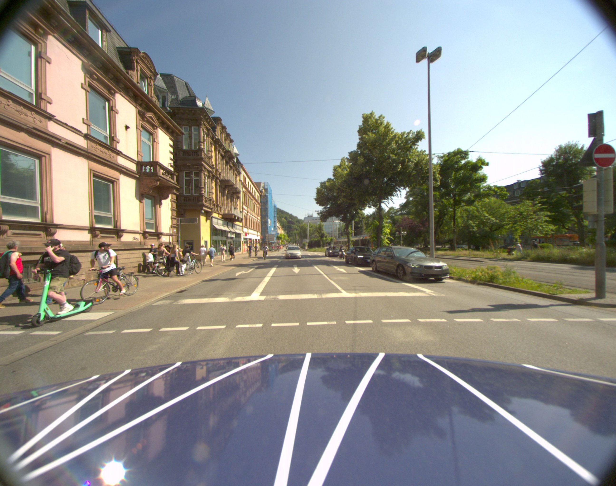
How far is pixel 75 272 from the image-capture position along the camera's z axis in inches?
203

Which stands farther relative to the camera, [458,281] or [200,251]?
[200,251]

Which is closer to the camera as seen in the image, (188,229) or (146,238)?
(146,238)

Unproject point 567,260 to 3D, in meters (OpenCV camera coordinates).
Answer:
(18.08, 1.05, 15.14)

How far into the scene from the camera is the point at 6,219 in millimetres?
6695

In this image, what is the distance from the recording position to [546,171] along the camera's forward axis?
120 feet

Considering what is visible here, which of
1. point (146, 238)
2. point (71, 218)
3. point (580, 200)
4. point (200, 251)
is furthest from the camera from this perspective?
point (200, 251)

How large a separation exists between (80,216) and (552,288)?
58.0ft

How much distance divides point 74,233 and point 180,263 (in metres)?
3.89

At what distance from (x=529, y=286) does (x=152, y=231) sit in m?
18.7

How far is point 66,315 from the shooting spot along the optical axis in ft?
15.9

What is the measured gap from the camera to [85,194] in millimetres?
9162

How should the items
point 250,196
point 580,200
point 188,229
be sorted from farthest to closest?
point 250,196, point 188,229, point 580,200

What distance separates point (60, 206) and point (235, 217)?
20.6 m

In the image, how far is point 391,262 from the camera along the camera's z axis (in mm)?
9914

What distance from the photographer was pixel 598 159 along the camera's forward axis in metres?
5.32

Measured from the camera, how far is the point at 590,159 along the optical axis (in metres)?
5.42

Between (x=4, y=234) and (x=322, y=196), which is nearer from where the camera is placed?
(x=4, y=234)

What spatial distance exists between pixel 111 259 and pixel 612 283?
17659 millimetres

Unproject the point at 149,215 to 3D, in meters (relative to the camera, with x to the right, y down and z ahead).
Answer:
(-10.22, -1.93, 13.86)

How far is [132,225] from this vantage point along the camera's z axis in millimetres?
11833

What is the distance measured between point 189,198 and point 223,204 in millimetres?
8575

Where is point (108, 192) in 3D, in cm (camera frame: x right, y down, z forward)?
(-972, -258, 1050)
